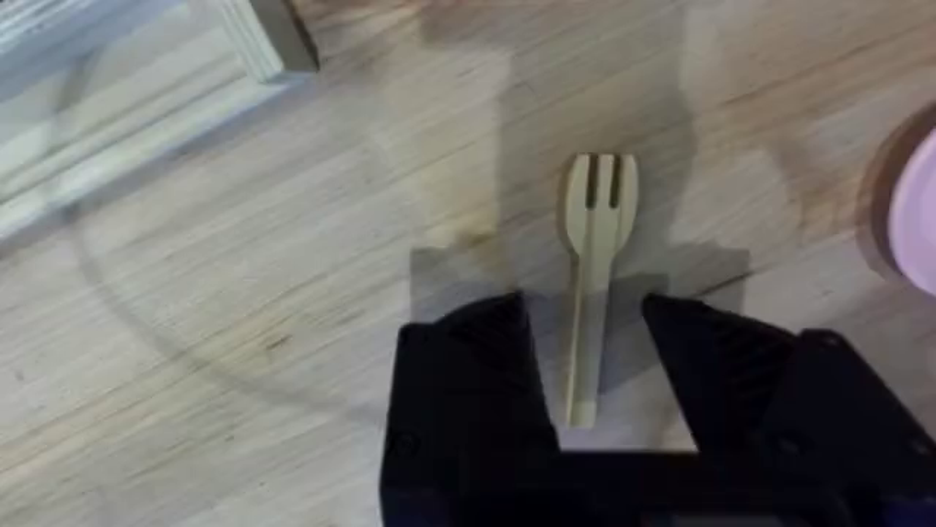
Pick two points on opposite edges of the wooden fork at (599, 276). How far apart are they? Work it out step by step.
True size ~ 9.0 cm
Edge pixels: (599, 152), (599, 375)
Size in the image = 375 - 152 = 223 px
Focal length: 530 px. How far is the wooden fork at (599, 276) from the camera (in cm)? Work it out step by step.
Distance from the camera = focal length * true size / size in the image = 530 * 9.0 / 223 = 21.4 cm
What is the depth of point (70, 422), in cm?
21.7
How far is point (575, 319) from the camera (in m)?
0.21
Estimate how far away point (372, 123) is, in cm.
18.4
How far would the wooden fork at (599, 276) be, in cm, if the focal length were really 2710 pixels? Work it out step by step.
Distance from the camera = focal length * true size / size in the image = 2710 * 9.0 / 223 = 109.4 cm
